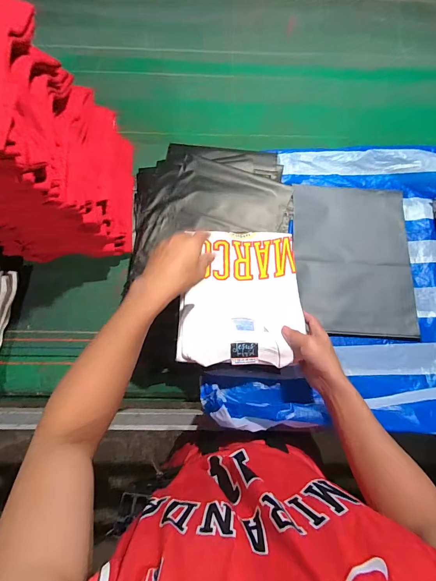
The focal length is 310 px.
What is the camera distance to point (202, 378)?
606mm

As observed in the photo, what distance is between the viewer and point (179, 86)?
77.2cm

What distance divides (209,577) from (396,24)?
4.069 ft

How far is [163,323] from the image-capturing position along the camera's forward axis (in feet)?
1.992

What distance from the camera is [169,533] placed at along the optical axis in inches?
11.20

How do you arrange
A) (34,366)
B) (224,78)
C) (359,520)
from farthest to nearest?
(224,78), (34,366), (359,520)

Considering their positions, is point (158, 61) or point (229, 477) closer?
point (229, 477)

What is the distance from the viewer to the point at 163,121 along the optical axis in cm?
79.3

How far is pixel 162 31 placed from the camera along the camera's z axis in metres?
0.774

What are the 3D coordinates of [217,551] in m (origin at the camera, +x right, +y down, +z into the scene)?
(-0.001, 0.225, 0.266)

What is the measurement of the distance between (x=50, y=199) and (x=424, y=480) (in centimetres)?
64.2

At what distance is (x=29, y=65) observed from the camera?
1.224 ft

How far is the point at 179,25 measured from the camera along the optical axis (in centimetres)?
77.0

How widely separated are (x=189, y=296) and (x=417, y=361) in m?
0.475

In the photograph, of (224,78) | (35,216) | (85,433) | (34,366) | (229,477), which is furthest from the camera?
(224,78)

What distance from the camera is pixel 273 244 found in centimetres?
65.0

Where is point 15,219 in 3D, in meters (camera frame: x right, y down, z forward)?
(-0.337, -0.118, 0.513)

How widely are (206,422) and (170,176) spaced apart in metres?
0.534

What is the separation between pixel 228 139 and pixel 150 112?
209 mm

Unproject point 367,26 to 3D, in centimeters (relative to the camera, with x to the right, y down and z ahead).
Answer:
(41.2, -72.7, 85.0)

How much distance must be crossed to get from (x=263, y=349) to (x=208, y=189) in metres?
0.368

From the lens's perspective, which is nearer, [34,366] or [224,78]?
[34,366]

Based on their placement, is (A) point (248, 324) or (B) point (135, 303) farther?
(A) point (248, 324)
